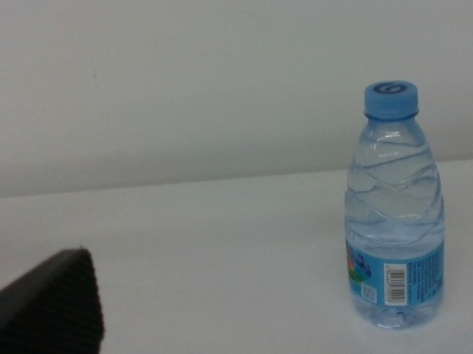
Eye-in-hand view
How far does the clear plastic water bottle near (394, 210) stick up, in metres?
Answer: 0.166 m
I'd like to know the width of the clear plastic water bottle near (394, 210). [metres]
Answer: 0.059 m
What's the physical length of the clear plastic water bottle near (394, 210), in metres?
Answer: 0.162 m
